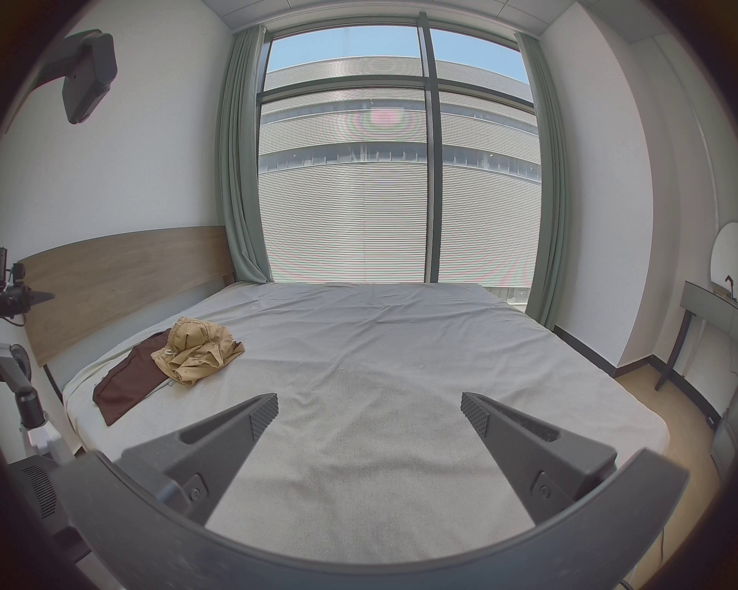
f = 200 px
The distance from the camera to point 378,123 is 124 centimeters.
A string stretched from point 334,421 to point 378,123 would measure 182 centimeters.
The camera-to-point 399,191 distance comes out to 141 centimeters.
